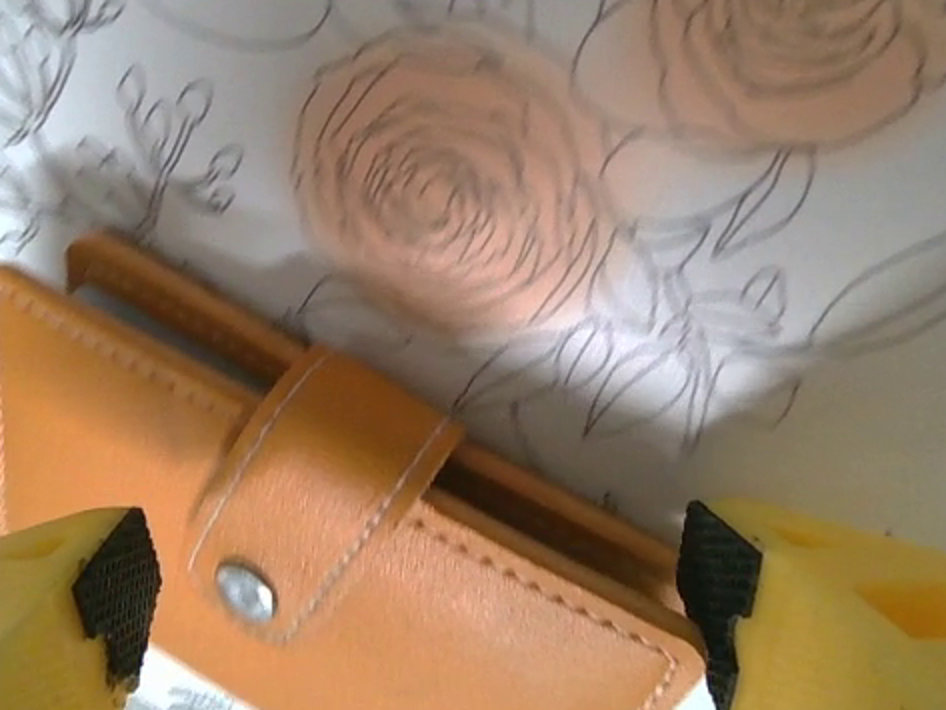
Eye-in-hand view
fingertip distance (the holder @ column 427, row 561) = 0.005 m
